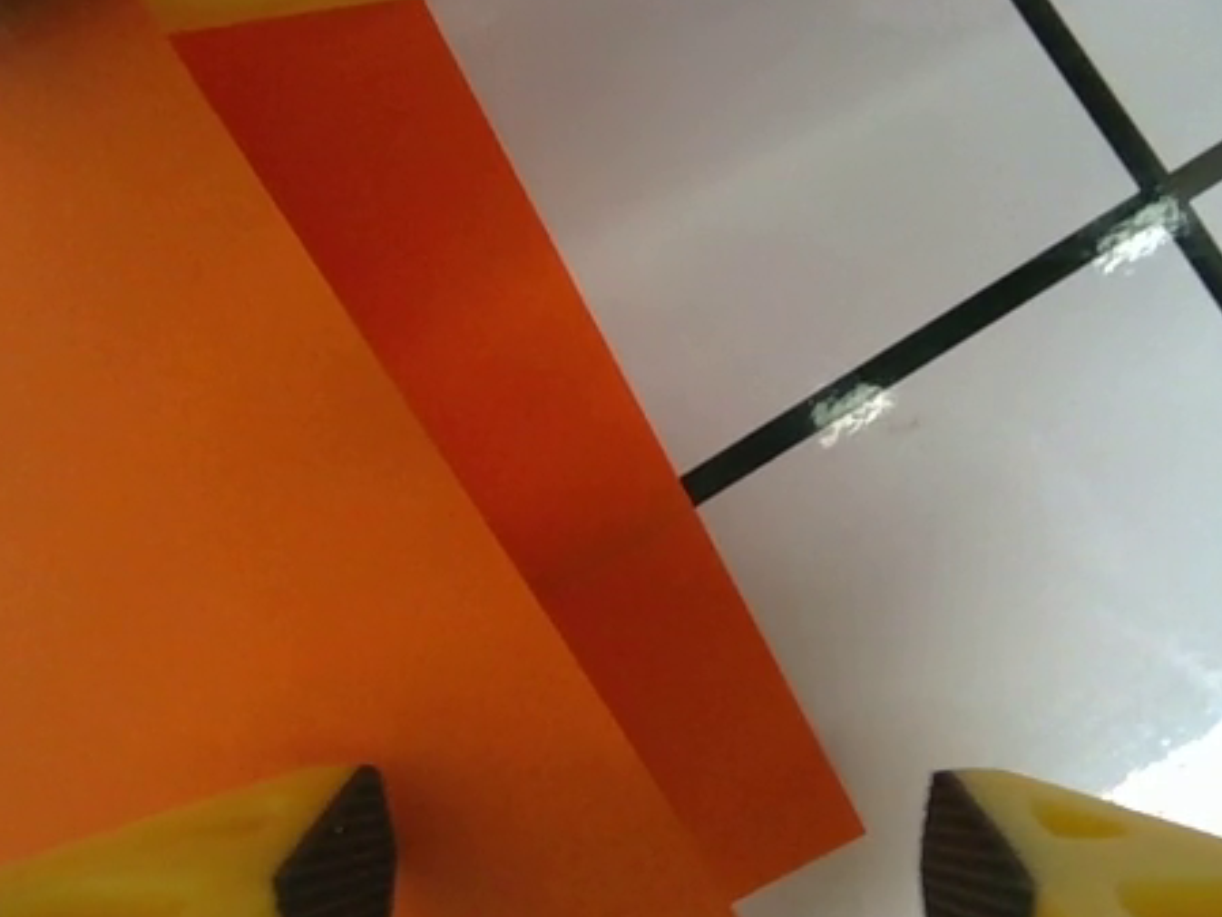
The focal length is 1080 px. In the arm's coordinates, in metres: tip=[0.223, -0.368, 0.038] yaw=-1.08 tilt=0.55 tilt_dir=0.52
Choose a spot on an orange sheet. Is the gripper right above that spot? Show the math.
Orange sheet: pixel (126, 474)
Spot straight below the gripper: (656, 817)
Gap right in the image ≈ -0.048 m
Gap up in the image ≈ 0.030 m
Image right, in the arm's axes = (cos(yaw), sin(yaw)) = (cos(-1.08), sin(-1.08)) = (0.471, -0.882)
Image up, in the arm's axes = (-sin(yaw), cos(yaw)) = (0.882, 0.471)
Move = gap right × image right + gap up × image up = -0.048 × (0.471, -0.882) + 0.030 × (0.882, 0.471) = (0.004, 0.056) m
Target = tip + move = (0.223, -0.368) + (0.004, 0.056) = (0.227, -0.312) m
Length of the move = √(0.004² + 0.056²) = 0.056 m
Lined up (within 0.02 m)? 0.056 ≥ 0.02, so no
